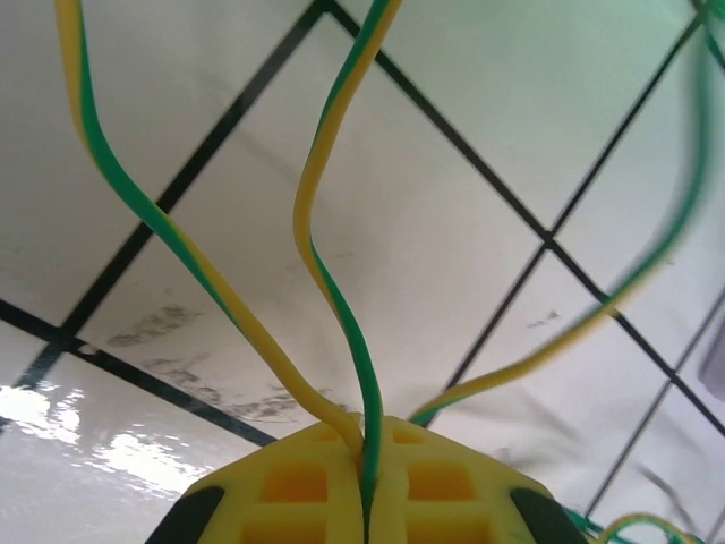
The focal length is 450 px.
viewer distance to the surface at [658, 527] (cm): 21
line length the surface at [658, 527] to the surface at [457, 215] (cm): 19
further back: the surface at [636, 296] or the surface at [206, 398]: surface at [636, 296]
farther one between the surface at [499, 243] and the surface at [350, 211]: surface at [499, 243]
